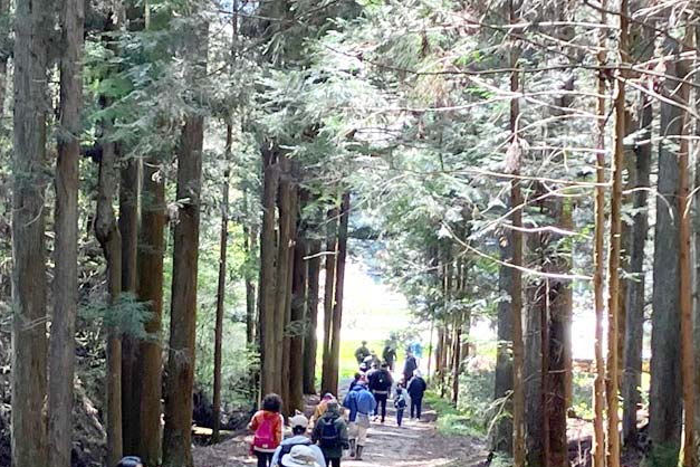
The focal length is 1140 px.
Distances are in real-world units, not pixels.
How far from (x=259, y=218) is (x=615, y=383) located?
23.3 metres

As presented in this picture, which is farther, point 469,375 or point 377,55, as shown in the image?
point 469,375

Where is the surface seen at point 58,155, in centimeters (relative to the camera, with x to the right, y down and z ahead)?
(-418, -111, 1689)

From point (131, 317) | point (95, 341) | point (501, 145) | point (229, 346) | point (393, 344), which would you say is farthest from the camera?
point (393, 344)

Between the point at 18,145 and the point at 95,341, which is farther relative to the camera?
the point at 95,341

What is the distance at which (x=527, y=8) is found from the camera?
1117cm

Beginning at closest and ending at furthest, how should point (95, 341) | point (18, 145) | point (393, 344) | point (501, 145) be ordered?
point (501, 145)
point (18, 145)
point (95, 341)
point (393, 344)

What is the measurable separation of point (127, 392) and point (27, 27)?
326 inches

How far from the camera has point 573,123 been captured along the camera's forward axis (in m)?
12.9

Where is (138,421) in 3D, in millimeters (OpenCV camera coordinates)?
(-3902, 3498, 21412)

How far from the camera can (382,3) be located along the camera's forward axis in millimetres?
13900

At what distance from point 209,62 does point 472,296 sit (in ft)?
34.0

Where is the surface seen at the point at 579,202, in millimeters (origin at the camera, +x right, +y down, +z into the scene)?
(2908, -390, 14310)

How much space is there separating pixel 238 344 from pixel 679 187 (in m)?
27.3

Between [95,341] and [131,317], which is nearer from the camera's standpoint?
[131,317]

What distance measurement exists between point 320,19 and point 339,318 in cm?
3147

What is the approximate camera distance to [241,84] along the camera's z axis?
61.8 feet

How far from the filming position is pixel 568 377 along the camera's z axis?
1565 cm

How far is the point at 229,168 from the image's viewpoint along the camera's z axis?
1112 inches

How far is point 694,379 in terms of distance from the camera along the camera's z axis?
43.8ft

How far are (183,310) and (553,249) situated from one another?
10642mm

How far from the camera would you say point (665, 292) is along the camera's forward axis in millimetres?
16615

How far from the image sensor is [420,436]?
35152mm
